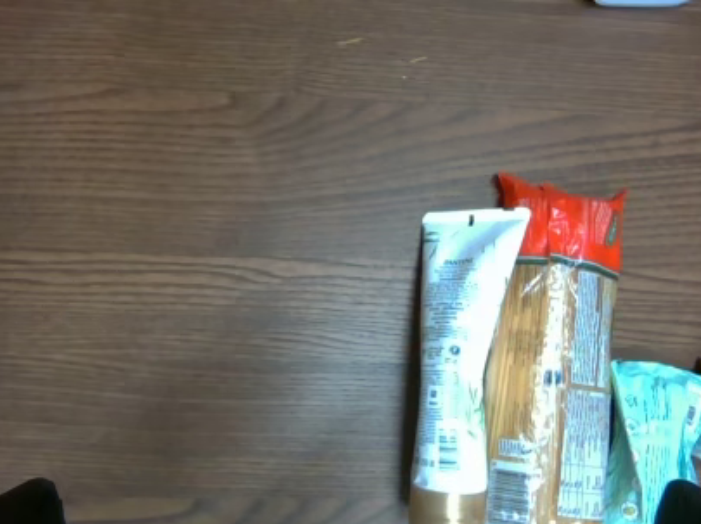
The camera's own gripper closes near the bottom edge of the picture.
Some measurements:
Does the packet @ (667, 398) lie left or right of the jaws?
The packet @ (667, 398)? right.

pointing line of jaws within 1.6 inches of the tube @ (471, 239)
No

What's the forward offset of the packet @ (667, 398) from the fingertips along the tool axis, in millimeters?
About 239 millimeters along the axis.

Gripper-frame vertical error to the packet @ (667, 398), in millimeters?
The gripper should go 143 millimeters down.

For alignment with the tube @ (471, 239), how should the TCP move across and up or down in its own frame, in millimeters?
Move the gripper 81 millimeters right and 48 millimeters down.

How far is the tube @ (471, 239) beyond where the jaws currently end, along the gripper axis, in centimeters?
Looks like 28.7 centimeters.

